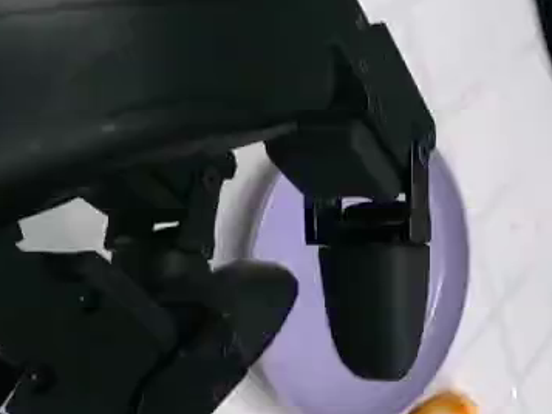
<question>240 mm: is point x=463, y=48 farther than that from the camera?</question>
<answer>yep</answer>
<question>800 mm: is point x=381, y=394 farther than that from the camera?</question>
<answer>nope</answer>
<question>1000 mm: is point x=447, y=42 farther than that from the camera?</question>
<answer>nope</answer>
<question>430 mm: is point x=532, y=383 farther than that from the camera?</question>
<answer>yep</answer>
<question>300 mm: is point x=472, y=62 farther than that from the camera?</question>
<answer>yep</answer>
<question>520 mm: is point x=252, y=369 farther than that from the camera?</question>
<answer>nope</answer>
